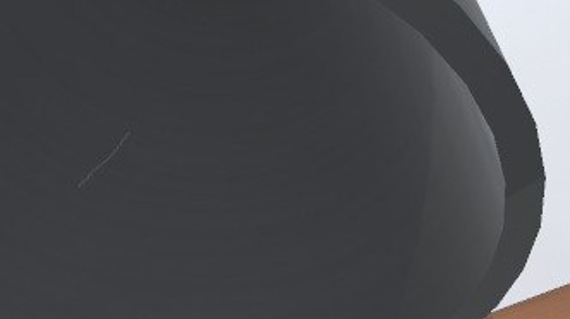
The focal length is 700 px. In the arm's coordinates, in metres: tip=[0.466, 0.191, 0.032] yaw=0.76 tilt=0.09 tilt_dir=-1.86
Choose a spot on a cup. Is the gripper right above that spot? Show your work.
Cup: at (139, 84)
Going straight down, the gripper lands at: (266, 24)
Gap right in the image ≈ -0.019 m
Gap up in the image ≈ 0.026 m, after correcting for the viewing angle (in raw pixels, the point is below the landing spot)
Image right, in the arm's axes = (cos(yaw), sin(yaw)) = (cos(0.76), sin(0.76)) = (0.725, 0.689)
Image up, in the arm's axes = (-sin(yaw), cos(yaw)) = (-0.689, 0.725)
Move = gap right × image right + gap up × image up = -0.019 × (0.725, 0.689) + 0.026 × (-0.689, 0.725) = (-0.032, 0.006) m
New position = tip + move = (0.466, 0.191) + (-0.032, 0.006) = (0.434, 0.197) m
Length of the move = √((-0.032)² + 0.006²) = 0.033 m
Lined up (within 0.02 m)? 0.033 ≥ 0.02, so no
